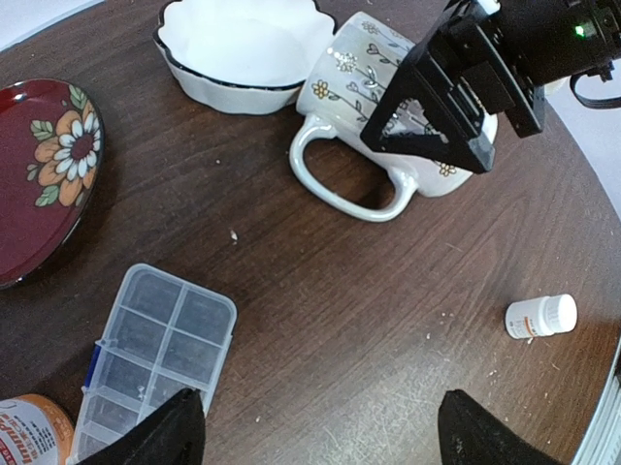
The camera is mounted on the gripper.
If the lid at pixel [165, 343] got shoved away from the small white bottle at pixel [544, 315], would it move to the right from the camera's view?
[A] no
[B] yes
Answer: A
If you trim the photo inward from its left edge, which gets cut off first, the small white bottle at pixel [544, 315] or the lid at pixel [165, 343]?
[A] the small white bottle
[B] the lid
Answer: B
